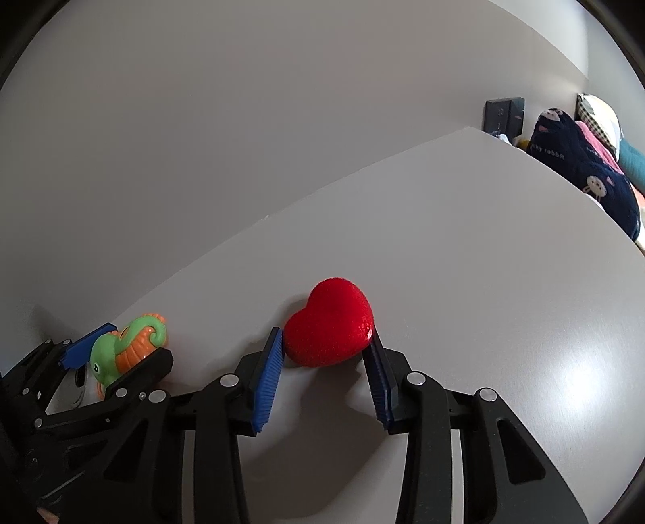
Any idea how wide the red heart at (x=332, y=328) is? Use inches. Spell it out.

Two inches

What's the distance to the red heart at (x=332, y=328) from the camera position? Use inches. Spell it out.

Four inches

